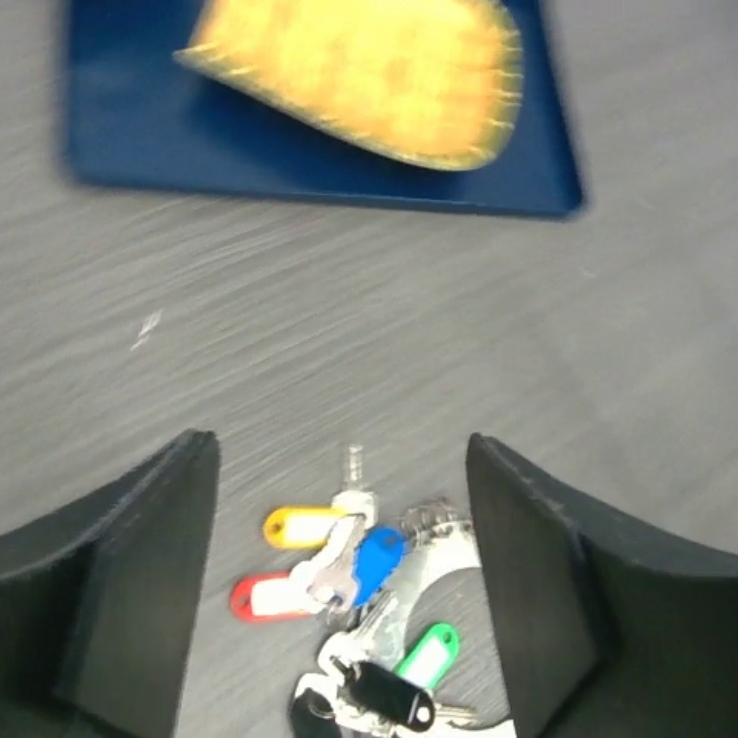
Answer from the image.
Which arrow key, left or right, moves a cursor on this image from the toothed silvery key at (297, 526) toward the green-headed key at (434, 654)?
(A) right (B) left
(A)
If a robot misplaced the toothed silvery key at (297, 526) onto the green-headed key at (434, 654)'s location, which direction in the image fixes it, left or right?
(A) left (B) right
(A)
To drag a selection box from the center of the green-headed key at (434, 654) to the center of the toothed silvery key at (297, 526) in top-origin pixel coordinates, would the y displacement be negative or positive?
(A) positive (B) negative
(B)
